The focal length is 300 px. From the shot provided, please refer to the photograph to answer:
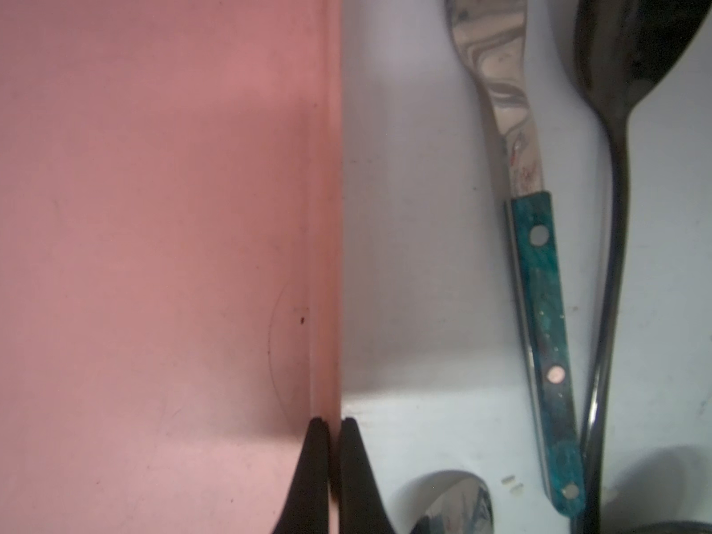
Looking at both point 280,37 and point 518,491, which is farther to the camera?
point 518,491

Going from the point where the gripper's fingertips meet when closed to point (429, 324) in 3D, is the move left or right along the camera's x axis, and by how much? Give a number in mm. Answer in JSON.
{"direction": "right", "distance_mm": 33}

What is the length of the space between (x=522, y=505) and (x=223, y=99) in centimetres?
17.8

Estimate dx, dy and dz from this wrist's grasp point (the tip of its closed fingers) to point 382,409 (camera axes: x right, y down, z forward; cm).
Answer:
(1.7, 0.0, 2.0)

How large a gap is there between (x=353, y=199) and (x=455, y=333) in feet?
0.191

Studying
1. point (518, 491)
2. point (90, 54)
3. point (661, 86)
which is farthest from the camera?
point (518, 491)

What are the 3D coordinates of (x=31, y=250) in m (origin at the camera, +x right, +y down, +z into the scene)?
(-0.104, -0.005, 0.087)

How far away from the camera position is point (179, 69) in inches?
3.28

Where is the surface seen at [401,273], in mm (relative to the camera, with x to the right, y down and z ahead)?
(15, 2, 106)

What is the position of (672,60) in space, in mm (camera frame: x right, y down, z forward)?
(91, -56, 94)

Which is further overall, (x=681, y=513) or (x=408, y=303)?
(x=681, y=513)

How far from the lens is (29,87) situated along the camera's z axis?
8.0cm

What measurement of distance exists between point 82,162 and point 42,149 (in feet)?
0.039

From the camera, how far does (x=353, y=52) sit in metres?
0.090

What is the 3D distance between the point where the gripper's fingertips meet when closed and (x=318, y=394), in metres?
0.016

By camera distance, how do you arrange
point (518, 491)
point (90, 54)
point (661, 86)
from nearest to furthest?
point (90, 54) < point (661, 86) < point (518, 491)

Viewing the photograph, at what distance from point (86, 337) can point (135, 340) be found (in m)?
0.016

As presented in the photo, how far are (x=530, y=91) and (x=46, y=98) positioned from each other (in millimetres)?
148

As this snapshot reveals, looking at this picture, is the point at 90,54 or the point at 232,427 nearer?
the point at 90,54

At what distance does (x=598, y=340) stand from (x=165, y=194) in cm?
15.7

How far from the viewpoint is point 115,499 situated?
104 millimetres

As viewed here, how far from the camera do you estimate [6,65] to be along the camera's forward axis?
0.078m

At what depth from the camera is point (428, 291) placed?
0.355 ft

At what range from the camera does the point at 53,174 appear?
0.084 metres

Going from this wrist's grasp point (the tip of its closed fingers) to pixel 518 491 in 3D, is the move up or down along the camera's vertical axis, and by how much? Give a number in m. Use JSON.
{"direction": "down", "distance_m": 0.034}

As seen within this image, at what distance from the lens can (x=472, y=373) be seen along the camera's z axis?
0.116 m

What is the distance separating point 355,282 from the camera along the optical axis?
103 mm
